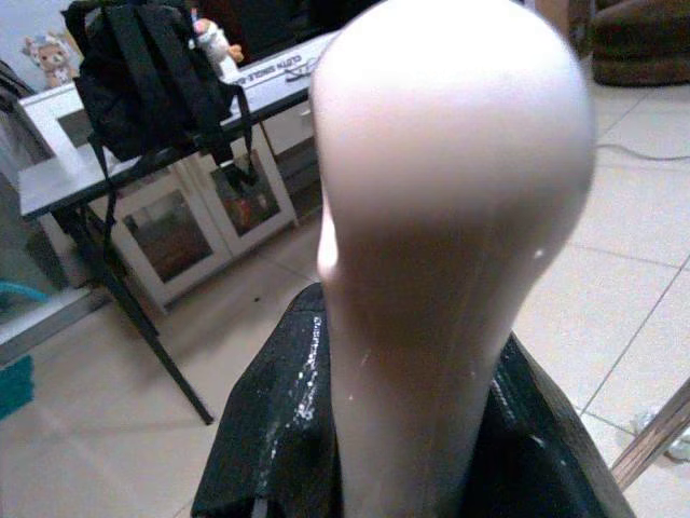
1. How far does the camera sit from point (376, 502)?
0.060 m
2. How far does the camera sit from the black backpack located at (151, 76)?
0.738 m
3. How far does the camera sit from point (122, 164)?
0.861 m
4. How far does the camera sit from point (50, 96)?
1.232 m
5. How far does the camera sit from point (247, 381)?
0.063 m
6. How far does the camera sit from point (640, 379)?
0.831 m
